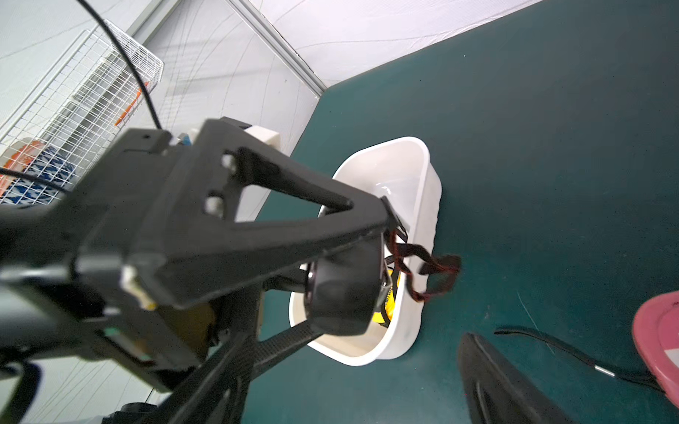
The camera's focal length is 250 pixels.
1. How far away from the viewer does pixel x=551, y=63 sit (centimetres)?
Approx. 30.2 centimetres.
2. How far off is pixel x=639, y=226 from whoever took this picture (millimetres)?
Approx. 187 millimetres.
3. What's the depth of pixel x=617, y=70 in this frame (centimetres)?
Approx. 24.8 centimetres.
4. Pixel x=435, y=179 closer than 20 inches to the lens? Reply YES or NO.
YES.
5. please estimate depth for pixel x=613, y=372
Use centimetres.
Approx. 16.3 centimetres.
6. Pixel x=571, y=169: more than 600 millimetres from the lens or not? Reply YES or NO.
NO.
